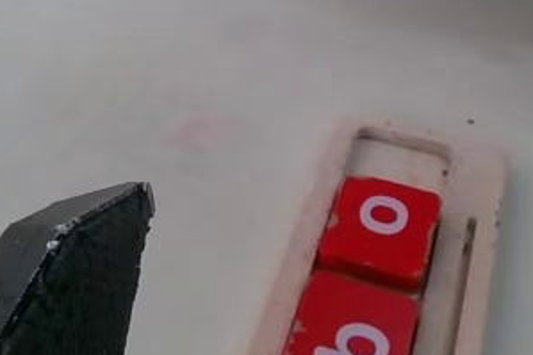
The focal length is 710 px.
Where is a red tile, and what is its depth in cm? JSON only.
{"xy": [377, 241], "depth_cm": 20.2}
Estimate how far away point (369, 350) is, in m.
0.181
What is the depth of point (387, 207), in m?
0.210
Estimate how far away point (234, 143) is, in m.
0.236
